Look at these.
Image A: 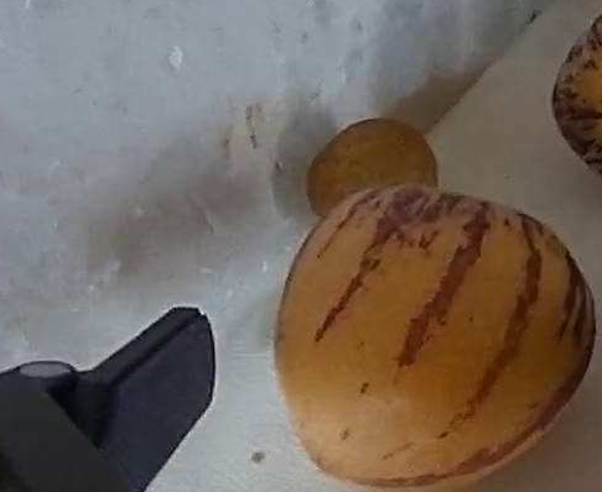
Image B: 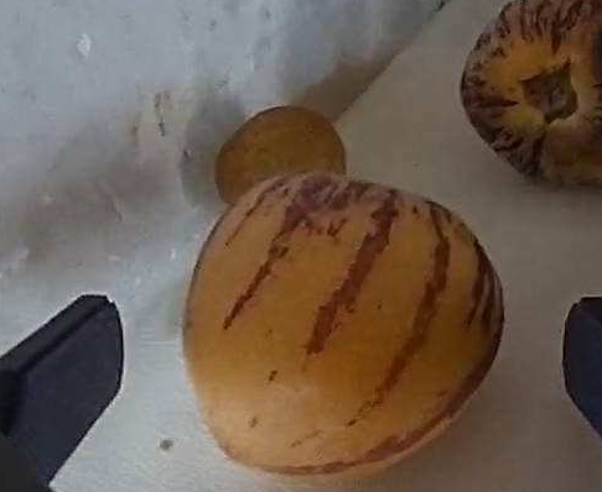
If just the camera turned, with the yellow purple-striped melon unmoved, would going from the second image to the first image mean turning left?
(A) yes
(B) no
(A) yes
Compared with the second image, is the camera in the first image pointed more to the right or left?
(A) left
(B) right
(A) left
